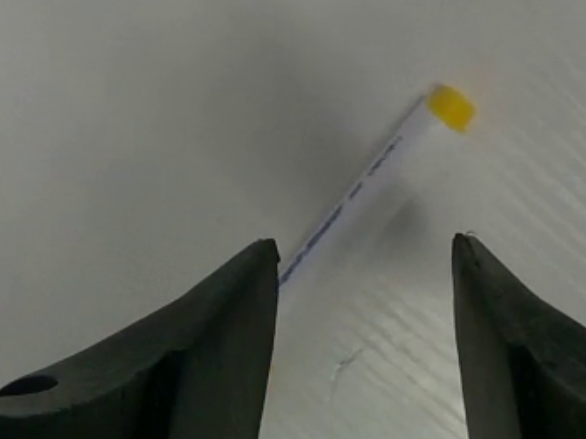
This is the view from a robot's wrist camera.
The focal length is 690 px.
The distance of the surface at (x=405, y=27) from the surface at (x=429, y=202) is about 4.4 centimetres.
The surface at (x=333, y=192) sits 17.7 centimetres from the camera.
Of the surface at (x=429, y=202) and the surface at (x=140, y=309), nearest the camera position is the surface at (x=429, y=202).
The camera sees the surface at (x=159, y=128) at a depth of 18.6 centimetres.
